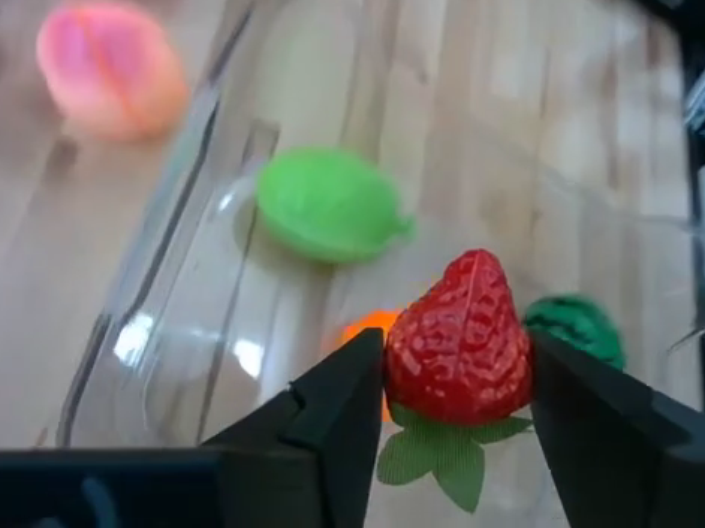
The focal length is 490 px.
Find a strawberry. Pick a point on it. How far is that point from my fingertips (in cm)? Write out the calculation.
Where the fingertips would meet: pixel (456, 349), depth ~ 11.0 cm
Strawberry: pixel (458, 359), depth ~ 8.9 cm
Ahead = object depth - fingertip depth = 8.9 - 11.0 = -2.1 cm
Right of the fingertips ~ -0.1 cm
Down from the fingertips ~ -0.2 cm
Total distance = sqrt(ahead**2 + right**2 + down**2) = sqrt((-2.1)**2 + (-0.1)**2 + (-0.2)**2) = 2.1 cm
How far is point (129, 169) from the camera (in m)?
0.215
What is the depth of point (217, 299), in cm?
22.1
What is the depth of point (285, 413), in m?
0.067
